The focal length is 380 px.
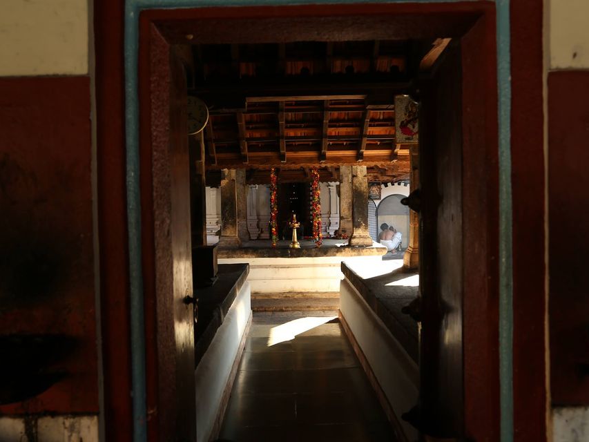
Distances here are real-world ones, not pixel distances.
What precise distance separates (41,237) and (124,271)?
35 cm

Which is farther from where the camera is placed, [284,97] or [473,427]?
[284,97]

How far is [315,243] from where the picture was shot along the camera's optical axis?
39.6 feet

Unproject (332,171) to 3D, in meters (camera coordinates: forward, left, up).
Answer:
(13.74, -1.36, 1.79)

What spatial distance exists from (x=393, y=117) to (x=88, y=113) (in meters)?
7.41

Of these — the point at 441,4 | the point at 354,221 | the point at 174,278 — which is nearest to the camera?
the point at 441,4

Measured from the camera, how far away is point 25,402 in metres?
1.48

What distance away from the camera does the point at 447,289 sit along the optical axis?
1.89 metres

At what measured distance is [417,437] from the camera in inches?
91.6

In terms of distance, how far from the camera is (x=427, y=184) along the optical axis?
2.10 meters

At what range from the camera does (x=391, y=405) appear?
3200 millimetres

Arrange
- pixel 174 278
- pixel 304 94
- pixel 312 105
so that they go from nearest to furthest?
pixel 174 278 → pixel 304 94 → pixel 312 105

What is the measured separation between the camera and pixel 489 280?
4.87 ft

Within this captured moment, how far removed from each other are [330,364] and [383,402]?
1249 mm

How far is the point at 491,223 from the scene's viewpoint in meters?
1.48

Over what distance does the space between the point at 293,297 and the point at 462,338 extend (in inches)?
315

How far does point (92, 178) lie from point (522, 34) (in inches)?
69.2

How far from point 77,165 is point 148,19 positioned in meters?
0.65

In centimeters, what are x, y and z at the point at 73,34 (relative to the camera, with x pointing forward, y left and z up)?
(146, 86, 72)

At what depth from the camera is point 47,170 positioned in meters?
1.46

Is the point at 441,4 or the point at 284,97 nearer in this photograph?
the point at 441,4

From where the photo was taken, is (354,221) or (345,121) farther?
(354,221)

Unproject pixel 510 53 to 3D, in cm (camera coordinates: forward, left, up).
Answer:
(149, -83, 65)
